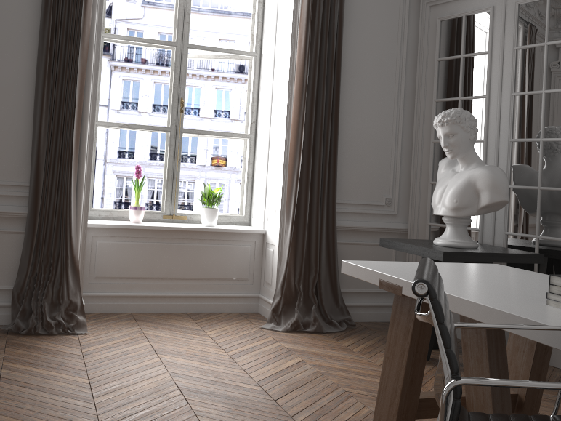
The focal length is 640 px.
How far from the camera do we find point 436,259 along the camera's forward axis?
4.02 metres

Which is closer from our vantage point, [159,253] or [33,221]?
[33,221]

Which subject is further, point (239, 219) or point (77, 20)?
point (239, 219)

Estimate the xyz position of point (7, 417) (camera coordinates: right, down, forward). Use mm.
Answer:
(-1195, 904, 2833)

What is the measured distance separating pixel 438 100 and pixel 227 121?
3.82m

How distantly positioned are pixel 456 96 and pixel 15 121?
10.9 ft

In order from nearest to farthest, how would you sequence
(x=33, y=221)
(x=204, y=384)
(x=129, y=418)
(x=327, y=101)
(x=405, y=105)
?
(x=129, y=418) < (x=204, y=384) < (x=33, y=221) < (x=327, y=101) < (x=405, y=105)

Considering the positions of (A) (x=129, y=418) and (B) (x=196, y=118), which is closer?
(A) (x=129, y=418)

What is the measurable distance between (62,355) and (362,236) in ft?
8.52

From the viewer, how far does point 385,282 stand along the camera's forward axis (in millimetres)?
2747

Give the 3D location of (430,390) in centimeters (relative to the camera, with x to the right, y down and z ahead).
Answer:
(83, 99, 373)

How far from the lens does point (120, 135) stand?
806 centimetres

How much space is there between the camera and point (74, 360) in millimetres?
3733

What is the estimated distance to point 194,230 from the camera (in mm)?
5166

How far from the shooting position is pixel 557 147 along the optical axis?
14.5ft

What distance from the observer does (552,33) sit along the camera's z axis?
14.6 feet

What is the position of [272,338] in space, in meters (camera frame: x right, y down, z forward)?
(-0.06, 0.89, 4.61)

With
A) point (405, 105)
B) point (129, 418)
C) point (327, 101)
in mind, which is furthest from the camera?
point (405, 105)

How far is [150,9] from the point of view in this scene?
809cm

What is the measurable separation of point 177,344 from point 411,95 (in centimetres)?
284

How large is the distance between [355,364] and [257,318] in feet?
4.26

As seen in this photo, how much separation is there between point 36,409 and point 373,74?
365 centimetres

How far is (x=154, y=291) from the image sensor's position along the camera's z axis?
5.14m
